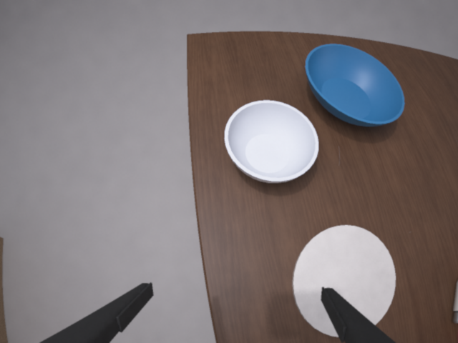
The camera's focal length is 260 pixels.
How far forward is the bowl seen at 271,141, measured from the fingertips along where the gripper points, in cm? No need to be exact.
16 centimetres

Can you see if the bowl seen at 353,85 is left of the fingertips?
No

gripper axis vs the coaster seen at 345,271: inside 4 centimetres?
No

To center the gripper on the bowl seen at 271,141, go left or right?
Right

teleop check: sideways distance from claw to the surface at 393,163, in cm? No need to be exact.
Right: 17 centimetres

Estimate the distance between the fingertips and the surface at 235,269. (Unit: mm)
110 millimetres

